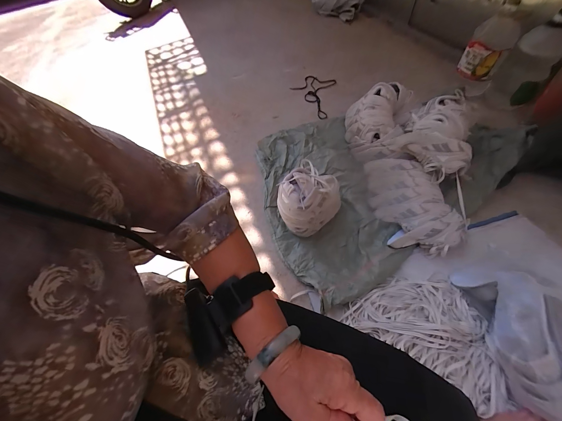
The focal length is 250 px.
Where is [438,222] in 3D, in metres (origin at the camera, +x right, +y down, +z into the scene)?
(0.439, 0.033, 0.685)

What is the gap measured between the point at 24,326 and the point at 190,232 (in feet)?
0.431

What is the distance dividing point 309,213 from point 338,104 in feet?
2.550

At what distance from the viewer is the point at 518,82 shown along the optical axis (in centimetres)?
101.7

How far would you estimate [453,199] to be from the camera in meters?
0.829

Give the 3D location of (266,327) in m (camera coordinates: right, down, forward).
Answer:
(-0.014, 0.111, 0.232)

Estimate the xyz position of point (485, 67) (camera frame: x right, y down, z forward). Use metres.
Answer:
(0.889, -0.620, 1.063)

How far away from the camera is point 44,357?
13.2 centimetres

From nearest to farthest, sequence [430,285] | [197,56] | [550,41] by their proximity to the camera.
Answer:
[430,285], [550,41], [197,56]

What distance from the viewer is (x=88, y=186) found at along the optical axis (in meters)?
0.169

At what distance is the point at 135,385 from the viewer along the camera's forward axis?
0.555ft

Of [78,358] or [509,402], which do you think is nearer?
[78,358]

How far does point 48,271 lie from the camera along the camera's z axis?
139 mm

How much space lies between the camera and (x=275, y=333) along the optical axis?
23.2cm

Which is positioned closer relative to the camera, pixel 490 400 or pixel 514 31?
pixel 490 400

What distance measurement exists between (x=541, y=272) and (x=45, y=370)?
2.551 feet

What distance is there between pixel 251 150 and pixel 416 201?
70.2cm

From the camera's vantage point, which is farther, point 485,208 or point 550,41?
point 550,41

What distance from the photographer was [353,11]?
174.6 centimetres

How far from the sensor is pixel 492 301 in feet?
2.038

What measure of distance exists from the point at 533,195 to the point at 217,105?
1417mm

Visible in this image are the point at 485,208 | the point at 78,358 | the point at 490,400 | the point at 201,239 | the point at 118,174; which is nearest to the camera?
the point at 78,358

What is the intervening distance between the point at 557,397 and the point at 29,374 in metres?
0.738
